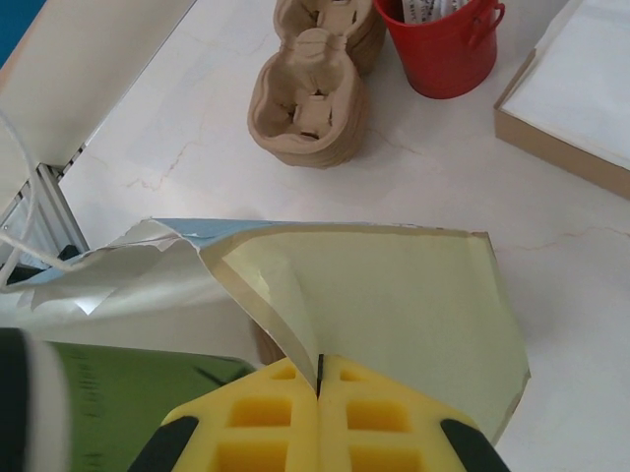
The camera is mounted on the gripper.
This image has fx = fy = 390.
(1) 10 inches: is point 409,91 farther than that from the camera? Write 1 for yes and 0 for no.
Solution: 1
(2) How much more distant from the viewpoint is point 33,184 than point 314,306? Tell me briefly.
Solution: Behind point 314,306, at a greater camera distance, sits point 33,184, by 23.3 inches.
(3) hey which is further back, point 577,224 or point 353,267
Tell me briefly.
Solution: When point 577,224 and point 353,267 are compared by camera distance, the farther is point 577,224.
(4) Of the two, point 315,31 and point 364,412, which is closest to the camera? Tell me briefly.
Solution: From the camera's viewpoint, the closer of point 315,31 and point 364,412 is point 364,412.
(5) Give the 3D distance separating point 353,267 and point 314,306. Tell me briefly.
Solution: The distance of point 353,267 from point 314,306 is about 0.9 inches.
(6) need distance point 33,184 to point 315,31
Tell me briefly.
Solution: Point 315,31 lies at a distance from point 33,184 of about 24.0 inches.
